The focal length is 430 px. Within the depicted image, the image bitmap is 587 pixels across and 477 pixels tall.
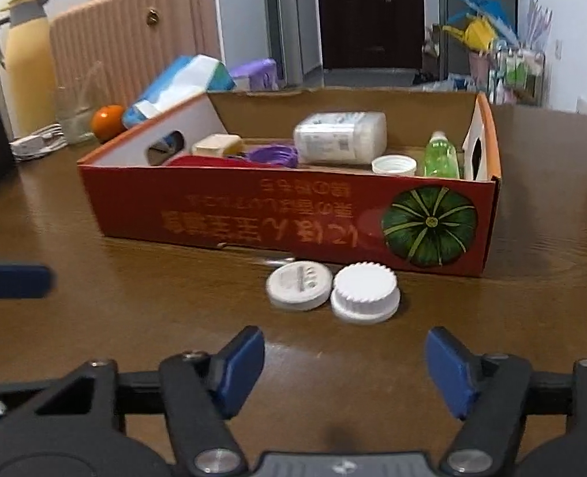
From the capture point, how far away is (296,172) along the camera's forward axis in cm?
26.1

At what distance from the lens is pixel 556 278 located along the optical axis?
0.248 metres

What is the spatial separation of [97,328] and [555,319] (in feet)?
0.956

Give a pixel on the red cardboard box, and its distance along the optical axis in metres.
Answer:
(287, 216), 0.283 metres

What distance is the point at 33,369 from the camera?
0.763ft

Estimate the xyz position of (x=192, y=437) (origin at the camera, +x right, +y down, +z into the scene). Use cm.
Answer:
(-1.7, 3.3, 6.4)

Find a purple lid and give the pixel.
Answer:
[273, 155]

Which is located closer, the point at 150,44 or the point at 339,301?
the point at 339,301

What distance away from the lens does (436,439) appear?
17.1 centimetres

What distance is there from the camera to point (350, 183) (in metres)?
0.252

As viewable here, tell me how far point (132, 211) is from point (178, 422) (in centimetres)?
29.2

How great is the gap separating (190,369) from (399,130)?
16.09 inches

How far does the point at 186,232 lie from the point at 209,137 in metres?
0.175

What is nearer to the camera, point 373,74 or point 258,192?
point 258,192

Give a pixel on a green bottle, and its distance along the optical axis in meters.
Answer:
(441, 155), 0.362 meters

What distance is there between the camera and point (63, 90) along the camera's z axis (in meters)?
0.630

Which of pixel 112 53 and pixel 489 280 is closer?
pixel 489 280

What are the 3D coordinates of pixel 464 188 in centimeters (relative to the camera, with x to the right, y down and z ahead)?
(9.6, -2.9, 22.9)

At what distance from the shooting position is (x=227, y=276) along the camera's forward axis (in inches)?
11.69

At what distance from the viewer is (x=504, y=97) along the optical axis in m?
1.816

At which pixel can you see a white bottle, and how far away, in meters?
[340,138], 0.408 meters
